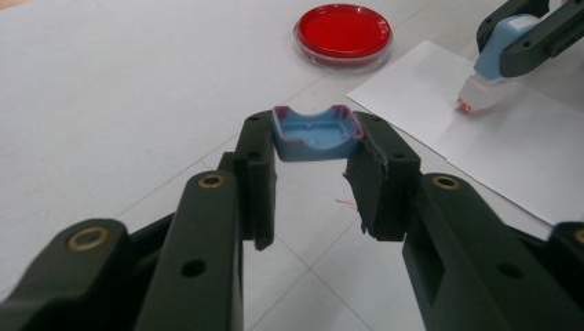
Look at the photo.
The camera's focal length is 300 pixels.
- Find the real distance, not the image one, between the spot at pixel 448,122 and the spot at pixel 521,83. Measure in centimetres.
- 7.9 centimetres
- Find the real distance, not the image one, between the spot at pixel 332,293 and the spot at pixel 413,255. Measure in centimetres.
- 6.8 centimetres
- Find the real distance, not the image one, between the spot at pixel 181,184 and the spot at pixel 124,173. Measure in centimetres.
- 3.6 centimetres
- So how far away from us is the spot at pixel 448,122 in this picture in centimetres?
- 19.9 centimetres
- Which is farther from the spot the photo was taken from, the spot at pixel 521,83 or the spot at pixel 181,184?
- the spot at pixel 521,83
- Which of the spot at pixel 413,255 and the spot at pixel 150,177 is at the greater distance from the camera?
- the spot at pixel 150,177
